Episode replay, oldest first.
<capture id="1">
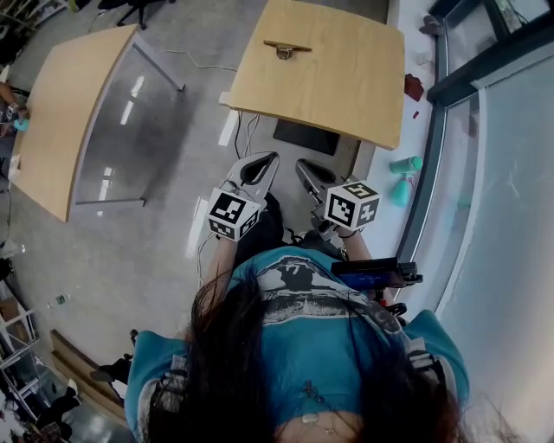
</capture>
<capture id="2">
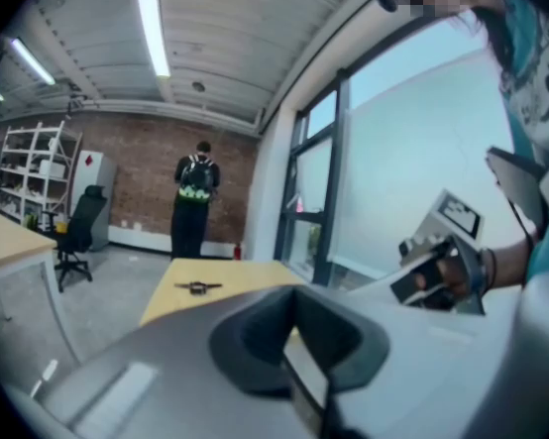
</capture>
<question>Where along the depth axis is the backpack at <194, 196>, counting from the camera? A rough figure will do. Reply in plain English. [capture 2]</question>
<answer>The backpack at <194, 196> sits about 1.5 meters away.</answer>
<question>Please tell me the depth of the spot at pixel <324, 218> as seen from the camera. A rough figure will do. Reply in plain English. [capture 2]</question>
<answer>The camera is 1.1 meters from the spot at pixel <324, 218>.</answer>
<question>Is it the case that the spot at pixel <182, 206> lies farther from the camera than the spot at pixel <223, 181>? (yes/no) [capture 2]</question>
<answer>No</answer>
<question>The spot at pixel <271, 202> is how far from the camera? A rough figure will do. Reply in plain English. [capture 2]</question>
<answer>Around 2.0 meters.</answer>
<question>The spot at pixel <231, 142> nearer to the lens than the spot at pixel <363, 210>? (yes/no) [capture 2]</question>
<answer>No</answer>
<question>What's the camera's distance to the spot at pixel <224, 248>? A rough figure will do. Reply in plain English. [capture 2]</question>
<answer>2.9 meters, roughly.</answer>
